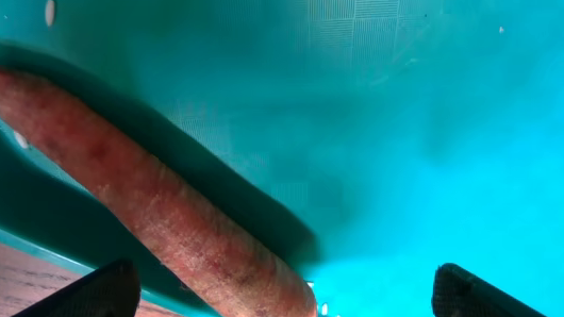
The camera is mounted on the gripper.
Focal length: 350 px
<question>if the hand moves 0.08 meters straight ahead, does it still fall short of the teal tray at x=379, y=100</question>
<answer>no</answer>
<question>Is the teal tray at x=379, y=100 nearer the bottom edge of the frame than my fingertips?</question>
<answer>No.</answer>
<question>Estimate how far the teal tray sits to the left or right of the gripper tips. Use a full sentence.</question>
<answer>The lateral shift required before the jaws line up with the teal tray is 0.030 meters to the right.</answer>
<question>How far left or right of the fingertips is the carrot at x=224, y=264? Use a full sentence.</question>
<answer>The left-right offset of the carrot with respect to the end effector is 0.017 meters to the left.</answer>
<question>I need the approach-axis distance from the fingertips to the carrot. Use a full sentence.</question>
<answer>The forward offset of the carrot from the gripper's fingertips along the approach axis is 0.005 meters.</answer>
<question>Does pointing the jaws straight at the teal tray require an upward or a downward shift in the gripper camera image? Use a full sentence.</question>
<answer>To face the teal tray head-on, the arm should shift in its camera frame up.</answer>
